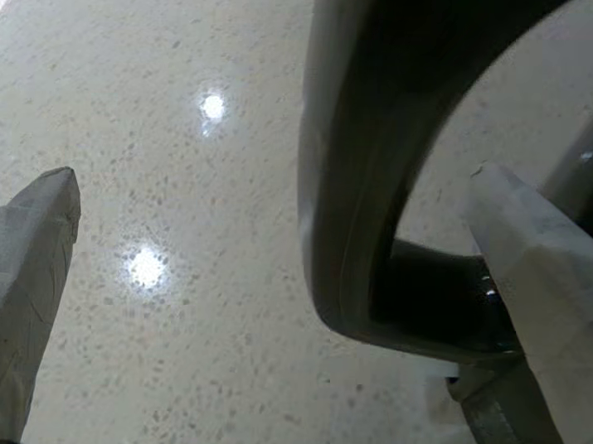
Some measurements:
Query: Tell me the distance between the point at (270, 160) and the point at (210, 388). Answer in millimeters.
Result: 115 mm
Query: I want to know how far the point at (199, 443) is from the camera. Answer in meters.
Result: 0.214 m
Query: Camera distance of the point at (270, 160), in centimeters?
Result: 27.4 cm
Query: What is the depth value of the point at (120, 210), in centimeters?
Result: 26.7 cm
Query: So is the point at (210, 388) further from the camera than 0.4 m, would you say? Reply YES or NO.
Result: NO
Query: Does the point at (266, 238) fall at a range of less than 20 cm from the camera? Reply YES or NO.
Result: NO
